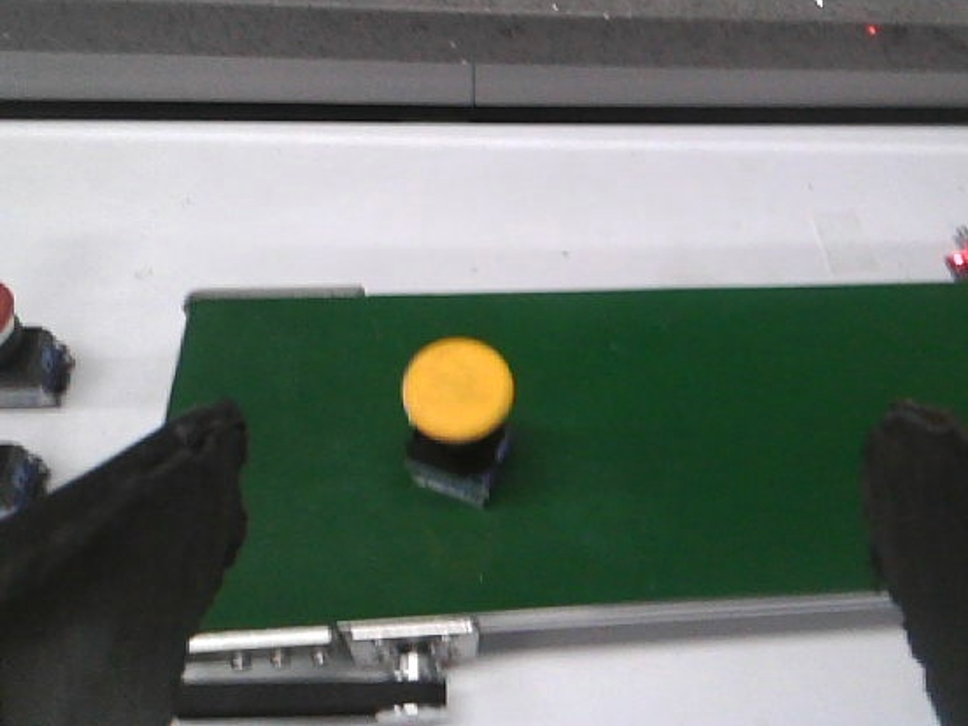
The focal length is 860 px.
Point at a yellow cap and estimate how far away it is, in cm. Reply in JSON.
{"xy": [458, 384], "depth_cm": 30.4}
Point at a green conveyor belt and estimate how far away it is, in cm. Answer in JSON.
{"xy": [691, 423], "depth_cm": 37.4}
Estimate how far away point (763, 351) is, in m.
0.397
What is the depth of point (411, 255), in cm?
48.8
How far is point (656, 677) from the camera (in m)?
0.381
